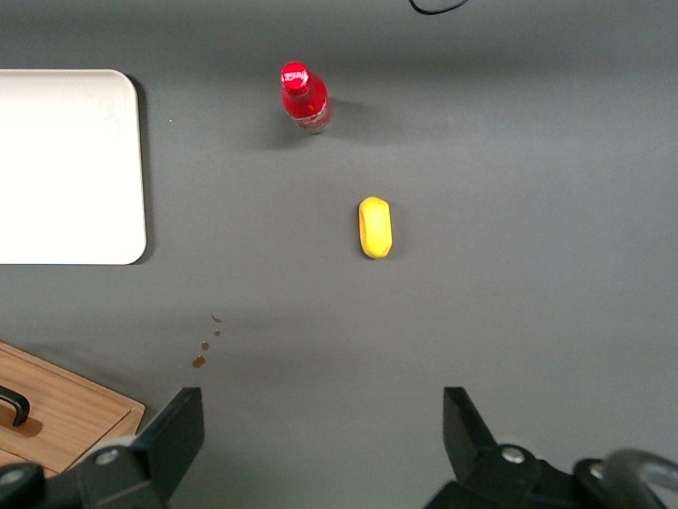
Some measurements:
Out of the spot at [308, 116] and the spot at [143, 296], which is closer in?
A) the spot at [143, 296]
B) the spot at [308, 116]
B)
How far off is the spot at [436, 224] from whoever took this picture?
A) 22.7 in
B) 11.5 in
A)
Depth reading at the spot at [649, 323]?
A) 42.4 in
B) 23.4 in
B)
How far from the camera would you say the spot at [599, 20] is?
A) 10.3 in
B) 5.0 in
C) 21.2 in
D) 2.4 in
C)
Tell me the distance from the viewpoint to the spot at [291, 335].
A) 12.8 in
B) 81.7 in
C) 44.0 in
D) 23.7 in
D)
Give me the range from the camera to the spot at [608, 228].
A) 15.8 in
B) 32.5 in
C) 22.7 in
C)
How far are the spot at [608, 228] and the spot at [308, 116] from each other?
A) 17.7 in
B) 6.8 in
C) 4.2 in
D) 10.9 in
A)
